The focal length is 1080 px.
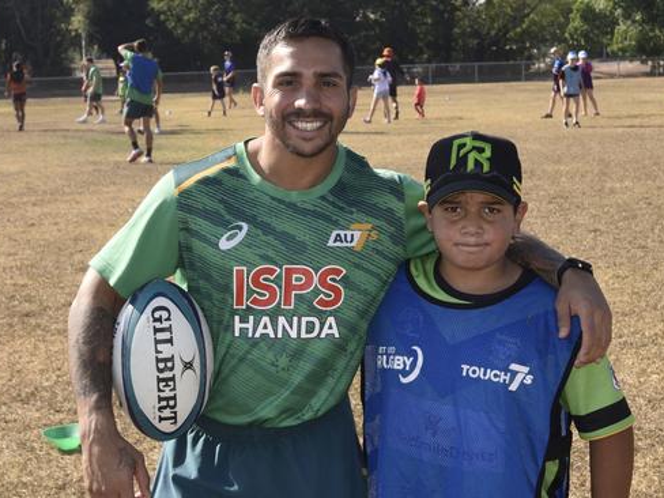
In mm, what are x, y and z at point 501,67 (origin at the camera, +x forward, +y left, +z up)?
(63767, -10033, 10760)

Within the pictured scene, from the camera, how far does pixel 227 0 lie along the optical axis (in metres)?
66.2

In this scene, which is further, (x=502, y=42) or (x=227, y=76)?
(x=502, y=42)

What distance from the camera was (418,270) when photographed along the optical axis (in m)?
3.20

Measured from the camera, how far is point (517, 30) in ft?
248

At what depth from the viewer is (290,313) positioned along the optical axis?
3063mm

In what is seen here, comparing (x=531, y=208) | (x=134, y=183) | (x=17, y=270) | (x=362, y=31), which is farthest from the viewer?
(x=362, y=31)

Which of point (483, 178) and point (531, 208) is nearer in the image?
point (483, 178)

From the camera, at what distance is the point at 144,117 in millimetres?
20251

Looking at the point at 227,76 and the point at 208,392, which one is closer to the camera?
the point at 208,392

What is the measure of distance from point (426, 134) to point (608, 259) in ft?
51.2

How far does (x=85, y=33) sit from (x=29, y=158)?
163ft

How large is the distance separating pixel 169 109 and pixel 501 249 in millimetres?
39328

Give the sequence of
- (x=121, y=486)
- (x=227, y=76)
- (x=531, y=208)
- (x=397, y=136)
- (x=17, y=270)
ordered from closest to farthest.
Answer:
(x=121, y=486), (x=17, y=270), (x=531, y=208), (x=397, y=136), (x=227, y=76)

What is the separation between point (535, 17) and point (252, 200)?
256 feet

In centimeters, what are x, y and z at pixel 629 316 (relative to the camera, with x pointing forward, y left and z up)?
(834, -231, -52)

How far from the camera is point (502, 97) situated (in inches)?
1726

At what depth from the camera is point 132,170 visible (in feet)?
63.0

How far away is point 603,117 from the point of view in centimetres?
2980

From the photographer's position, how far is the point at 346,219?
3.18 metres

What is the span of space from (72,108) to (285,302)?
1782 inches

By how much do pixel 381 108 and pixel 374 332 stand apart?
3647 cm

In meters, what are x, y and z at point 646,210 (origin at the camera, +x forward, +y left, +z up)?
(13.07, -3.84, 0.47)
